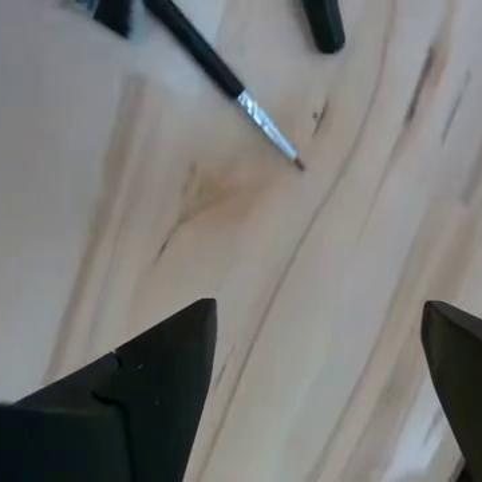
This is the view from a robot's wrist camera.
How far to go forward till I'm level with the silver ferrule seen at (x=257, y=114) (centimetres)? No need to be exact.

6 centimetres.

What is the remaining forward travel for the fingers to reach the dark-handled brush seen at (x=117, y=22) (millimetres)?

40 millimetres.

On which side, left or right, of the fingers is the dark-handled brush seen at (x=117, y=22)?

Left.

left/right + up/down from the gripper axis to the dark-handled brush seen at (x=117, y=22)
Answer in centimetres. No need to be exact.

Left: 6 centimetres, up: 7 centimetres.

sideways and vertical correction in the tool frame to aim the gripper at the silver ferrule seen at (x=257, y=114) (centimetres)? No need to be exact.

Left: 2 centimetres, up: 4 centimetres.

